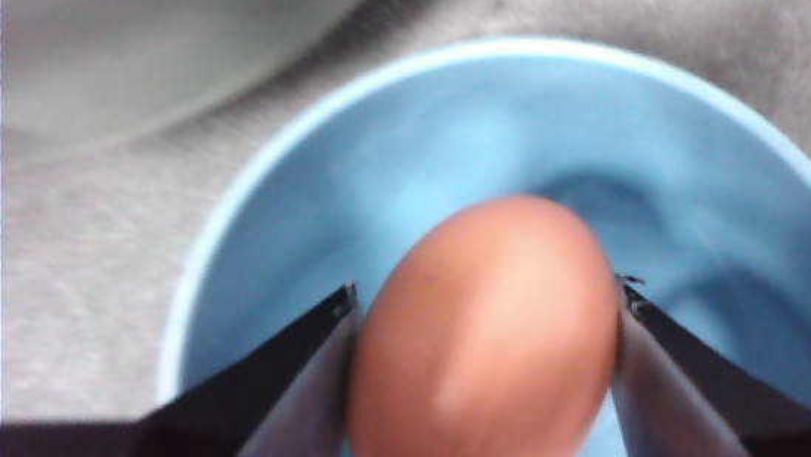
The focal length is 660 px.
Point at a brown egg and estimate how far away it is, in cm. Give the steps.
Location: (488, 349)
Edges: (370, 309), (591, 420)
Span in the image = √((591 − 370)² + (420 − 309)²) = 247 px
Real span ≈ 4.0 cm
Distance = focal length × real span ÷ span in the image = 660 × 4.0 ÷ 247 = 10.7 cm
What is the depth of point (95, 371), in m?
0.176
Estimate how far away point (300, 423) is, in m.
0.096
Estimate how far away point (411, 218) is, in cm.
15.0
